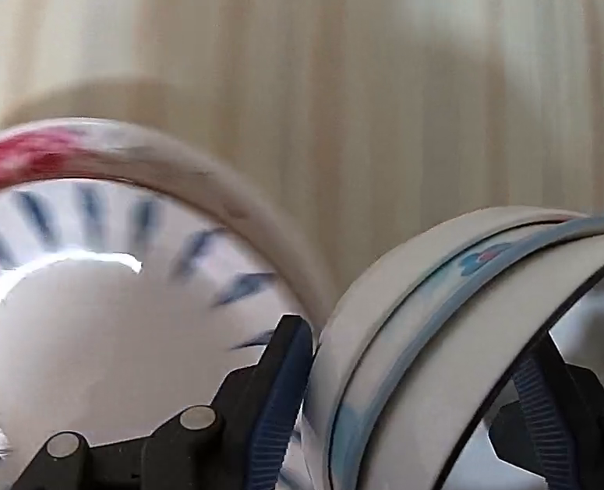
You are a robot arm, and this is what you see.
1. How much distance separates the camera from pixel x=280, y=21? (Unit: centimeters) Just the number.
20.3
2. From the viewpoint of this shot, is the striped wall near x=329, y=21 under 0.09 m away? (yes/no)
No
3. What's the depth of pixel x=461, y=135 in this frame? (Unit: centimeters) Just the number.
23.0
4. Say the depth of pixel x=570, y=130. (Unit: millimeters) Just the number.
247
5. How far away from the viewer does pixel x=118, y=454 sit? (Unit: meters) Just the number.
0.079
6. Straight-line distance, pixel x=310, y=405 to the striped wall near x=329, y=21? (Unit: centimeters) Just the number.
17.5
